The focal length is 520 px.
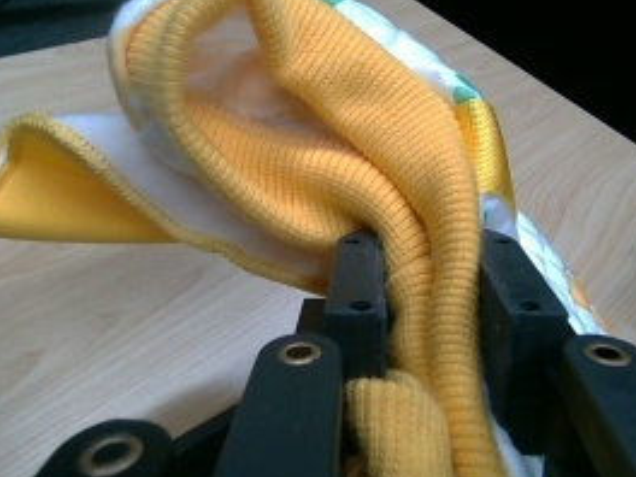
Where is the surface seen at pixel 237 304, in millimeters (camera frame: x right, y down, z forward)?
(-41, 35, 280)

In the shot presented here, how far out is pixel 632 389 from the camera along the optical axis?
60mm

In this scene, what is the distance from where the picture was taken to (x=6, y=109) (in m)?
0.354

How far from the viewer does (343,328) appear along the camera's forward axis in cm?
7.7

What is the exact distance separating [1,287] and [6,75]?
18.1cm

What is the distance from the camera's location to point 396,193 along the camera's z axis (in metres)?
0.105

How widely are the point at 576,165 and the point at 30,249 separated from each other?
0.381m

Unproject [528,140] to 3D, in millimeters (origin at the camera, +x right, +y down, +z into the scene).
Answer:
(173, -80, 414)

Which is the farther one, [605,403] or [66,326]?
[66,326]

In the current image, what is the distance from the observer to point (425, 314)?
9.2cm

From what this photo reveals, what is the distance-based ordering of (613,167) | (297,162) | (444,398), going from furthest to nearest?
(613,167) → (297,162) → (444,398)

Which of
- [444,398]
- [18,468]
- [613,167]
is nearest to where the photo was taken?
[444,398]

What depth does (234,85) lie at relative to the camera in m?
0.108

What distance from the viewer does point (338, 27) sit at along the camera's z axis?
98mm

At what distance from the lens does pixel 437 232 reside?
0.315ft

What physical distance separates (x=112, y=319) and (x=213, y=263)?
58 mm

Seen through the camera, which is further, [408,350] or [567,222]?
[567,222]

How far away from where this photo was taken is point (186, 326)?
0.880 feet

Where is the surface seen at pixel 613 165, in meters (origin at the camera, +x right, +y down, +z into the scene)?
(0.244, -0.061, 0.410)

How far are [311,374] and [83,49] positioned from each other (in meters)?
0.413

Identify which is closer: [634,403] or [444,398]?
[634,403]

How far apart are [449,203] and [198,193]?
0.179ft

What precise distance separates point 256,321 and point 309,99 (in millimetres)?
188
